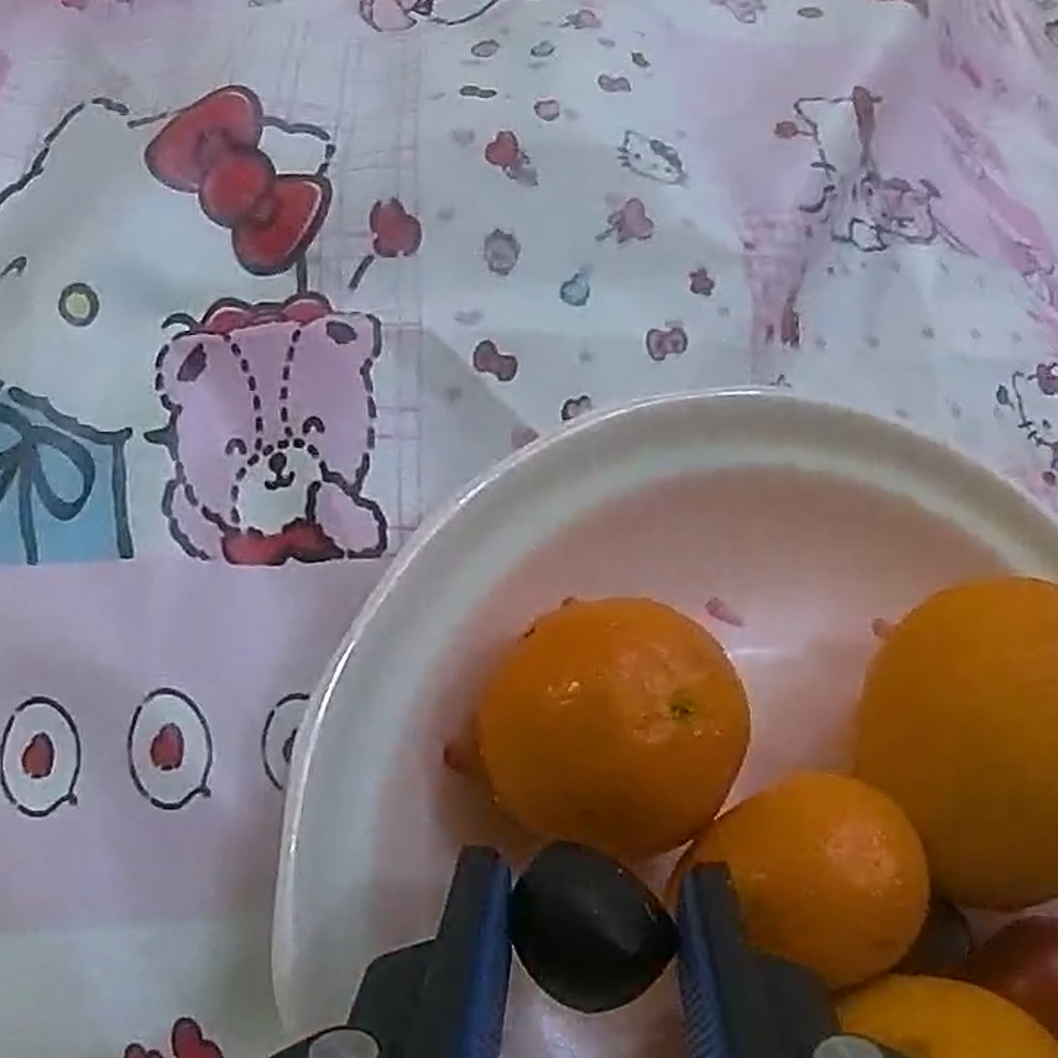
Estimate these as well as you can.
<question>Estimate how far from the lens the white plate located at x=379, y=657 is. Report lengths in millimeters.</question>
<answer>Around 137 millimeters.</answer>
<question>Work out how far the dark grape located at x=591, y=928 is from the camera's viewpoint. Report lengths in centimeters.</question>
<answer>Around 11.0 centimeters.</answer>
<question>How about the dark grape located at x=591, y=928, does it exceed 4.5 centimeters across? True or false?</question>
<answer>False.</answer>
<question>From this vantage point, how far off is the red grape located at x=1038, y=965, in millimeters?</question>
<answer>Around 150 millimeters.</answer>
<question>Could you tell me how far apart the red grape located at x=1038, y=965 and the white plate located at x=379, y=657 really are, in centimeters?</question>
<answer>Around 13.2 centimeters.</answer>
